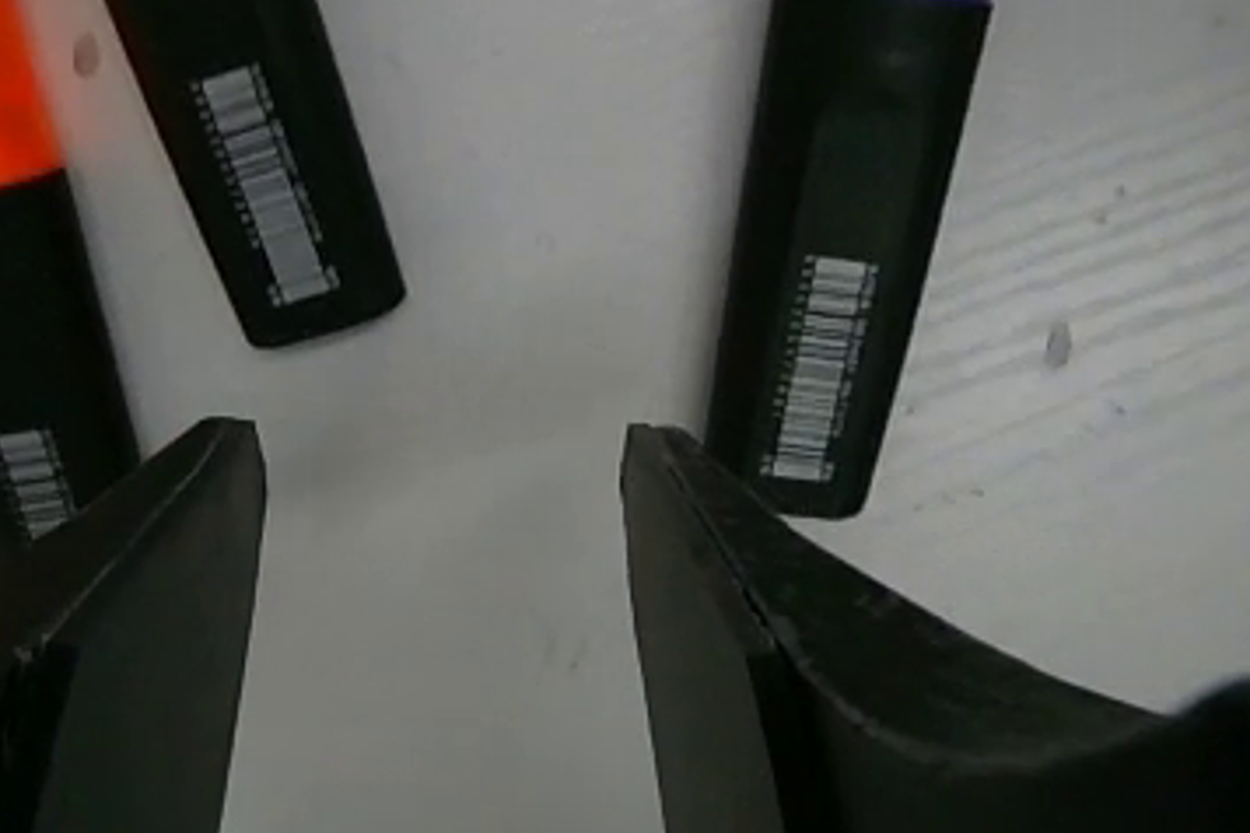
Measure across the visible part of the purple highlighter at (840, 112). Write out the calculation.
Actual size ≈ 2.6 cm
Opposite edges: (756, 97), (959, 135)
Size in the image = sqrt((959 - 756)^2 + (135 - 97)^2) = 207 px
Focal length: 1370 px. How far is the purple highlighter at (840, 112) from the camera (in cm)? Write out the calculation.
Depth = focal length * actual size / size in the image = 1370 * 2.6 / 207 = 17.2 cm
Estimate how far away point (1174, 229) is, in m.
0.190
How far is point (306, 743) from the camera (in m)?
0.220
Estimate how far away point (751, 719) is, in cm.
7.7
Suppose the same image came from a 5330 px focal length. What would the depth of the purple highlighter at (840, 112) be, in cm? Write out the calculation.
Depth = focal length * actual size / size in the image = 5330 * 2.6 / 207 = 66.9 cm
